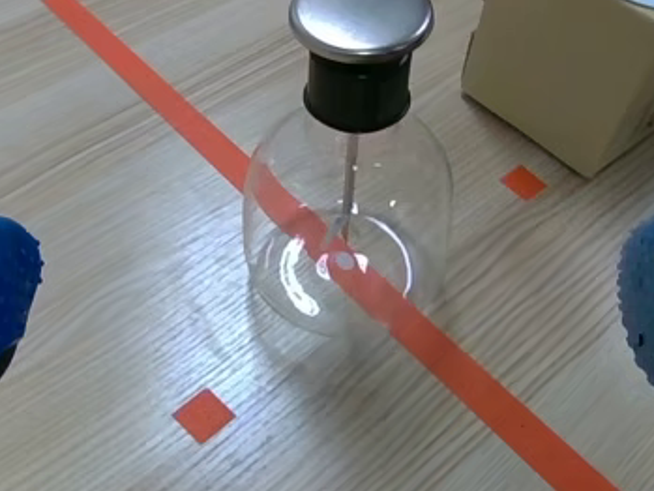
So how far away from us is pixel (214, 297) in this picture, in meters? The z-distance from the camera to pixel (214, 297) is 0.357 m.
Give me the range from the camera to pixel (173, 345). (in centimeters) The range from the camera to pixel (173, 345) is 34.0 cm.
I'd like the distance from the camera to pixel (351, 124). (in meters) In camera coordinates, pixel (351, 124) has a depth of 0.268 m.
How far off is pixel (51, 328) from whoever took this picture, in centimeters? The range from the camera to pixel (51, 328) is 34.1 cm.
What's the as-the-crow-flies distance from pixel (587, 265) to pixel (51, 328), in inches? The Euclidean distance from pixel (587, 265) to pixel (51, 328) measures 10.5 in.
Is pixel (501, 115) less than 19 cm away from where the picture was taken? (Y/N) N.
